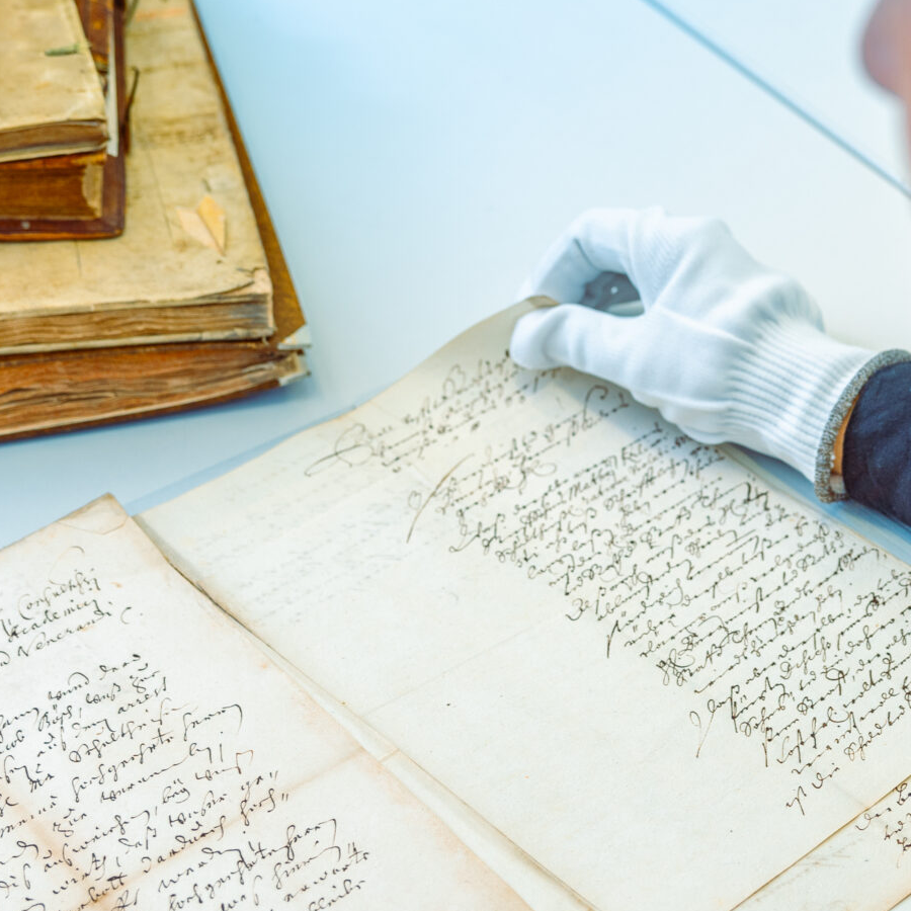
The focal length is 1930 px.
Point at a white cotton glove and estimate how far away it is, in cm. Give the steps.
Position in the image: (699, 338)
Edges: (544, 256), (844, 411)
Size in the image = √((844 - 544)² + (411 - 256)²) = 338 px
Real size ≈ 11.0 cm
Depth = focal length × real size / size in the image = 1930 × 11.0 / 338 = 62.8 cm
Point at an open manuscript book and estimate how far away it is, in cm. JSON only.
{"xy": [316, 828], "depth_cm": 51.3}
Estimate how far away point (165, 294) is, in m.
0.623
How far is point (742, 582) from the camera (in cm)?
59.0
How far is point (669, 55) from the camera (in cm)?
80.6
